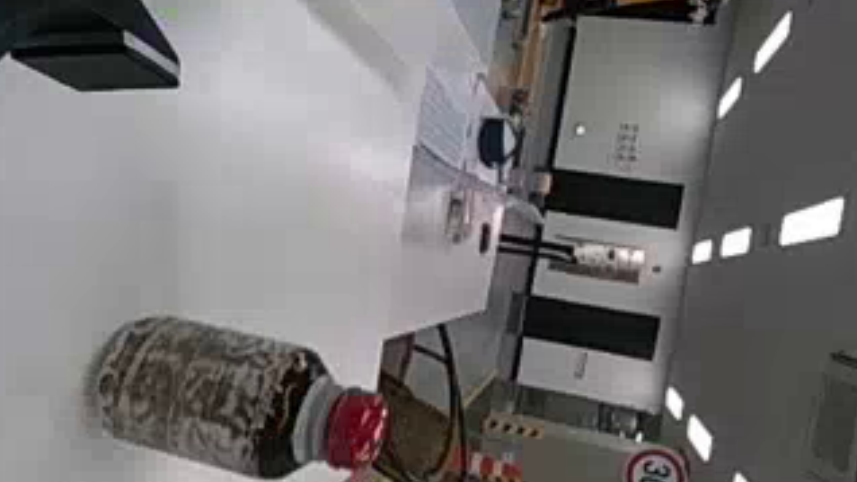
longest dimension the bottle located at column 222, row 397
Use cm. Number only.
13.7
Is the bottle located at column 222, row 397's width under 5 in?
Yes.
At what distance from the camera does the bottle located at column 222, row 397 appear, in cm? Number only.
25.6
